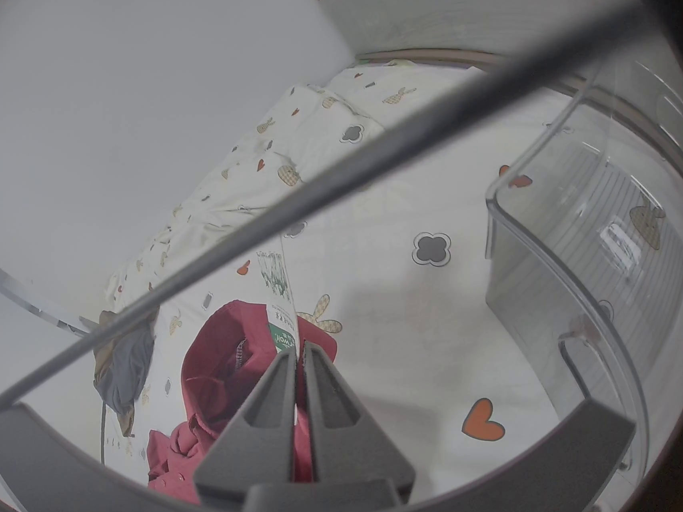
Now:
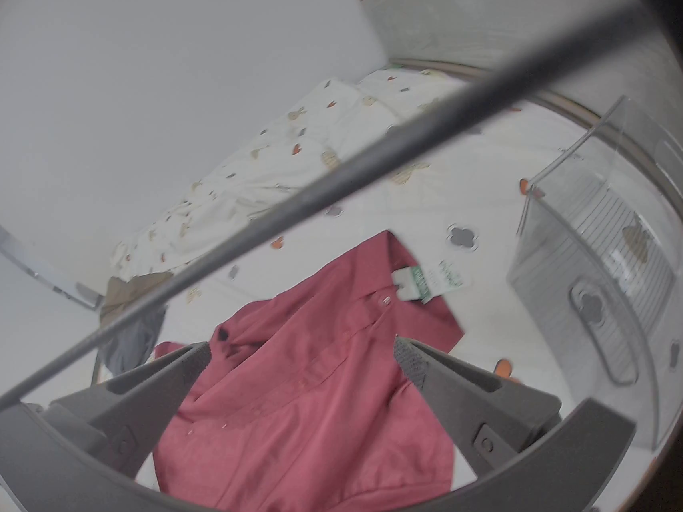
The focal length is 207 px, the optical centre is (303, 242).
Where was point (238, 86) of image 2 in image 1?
[205, 105]
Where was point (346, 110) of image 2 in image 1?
[306, 117]
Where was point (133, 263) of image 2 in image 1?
[125, 294]
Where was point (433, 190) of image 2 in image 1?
[398, 193]
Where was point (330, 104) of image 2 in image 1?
[295, 112]
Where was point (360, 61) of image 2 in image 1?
[325, 63]
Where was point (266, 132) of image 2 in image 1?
[236, 149]
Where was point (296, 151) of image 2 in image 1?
[260, 167]
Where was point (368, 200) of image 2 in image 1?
[329, 213]
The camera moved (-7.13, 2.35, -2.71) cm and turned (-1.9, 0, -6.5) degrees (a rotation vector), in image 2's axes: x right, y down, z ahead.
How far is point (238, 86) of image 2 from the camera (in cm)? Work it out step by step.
Same point in image 1: (205, 105)
Lens distortion: too large to triangulate
Depth by eye ≈ 74.6 cm
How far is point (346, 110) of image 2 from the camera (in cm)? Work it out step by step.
Same point in image 1: (306, 117)
Lens distortion: too large to triangulate
Depth by eye ≈ 48.9 cm
